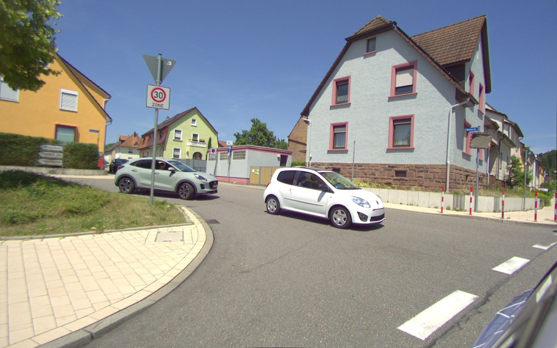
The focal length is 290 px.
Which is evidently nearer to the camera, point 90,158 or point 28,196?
point 28,196

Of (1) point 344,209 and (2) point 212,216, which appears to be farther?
(2) point 212,216

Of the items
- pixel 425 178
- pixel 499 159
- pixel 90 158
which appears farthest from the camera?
pixel 499 159

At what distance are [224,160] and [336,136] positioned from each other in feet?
41.9

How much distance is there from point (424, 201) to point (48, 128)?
26345 mm

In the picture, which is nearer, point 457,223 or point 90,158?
point 457,223

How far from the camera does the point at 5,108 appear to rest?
20.7 meters

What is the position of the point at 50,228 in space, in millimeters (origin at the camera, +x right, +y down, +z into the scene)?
(-4076, 1020, 5237)

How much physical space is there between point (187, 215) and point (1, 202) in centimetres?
373

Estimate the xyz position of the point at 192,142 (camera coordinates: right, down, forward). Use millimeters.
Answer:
(-13201, -4323, 46341)

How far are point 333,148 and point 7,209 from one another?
15.8 metres

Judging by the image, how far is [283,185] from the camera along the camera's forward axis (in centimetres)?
869

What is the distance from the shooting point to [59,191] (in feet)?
23.1

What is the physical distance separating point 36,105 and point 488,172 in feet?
108

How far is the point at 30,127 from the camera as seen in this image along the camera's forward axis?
2152 cm

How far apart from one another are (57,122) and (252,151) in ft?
50.4

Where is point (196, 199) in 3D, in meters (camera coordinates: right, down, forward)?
(-3.07, 1.08, 11.35)

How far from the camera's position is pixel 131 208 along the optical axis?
7.22 meters

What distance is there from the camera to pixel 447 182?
13.8m

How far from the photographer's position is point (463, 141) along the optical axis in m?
14.8

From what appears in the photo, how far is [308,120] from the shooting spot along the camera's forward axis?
20.1m

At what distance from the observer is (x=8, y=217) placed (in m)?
5.38

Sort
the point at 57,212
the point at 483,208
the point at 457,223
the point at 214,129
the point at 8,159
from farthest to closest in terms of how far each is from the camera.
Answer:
the point at 214,129
the point at 8,159
the point at 483,208
the point at 457,223
the point at 57,212
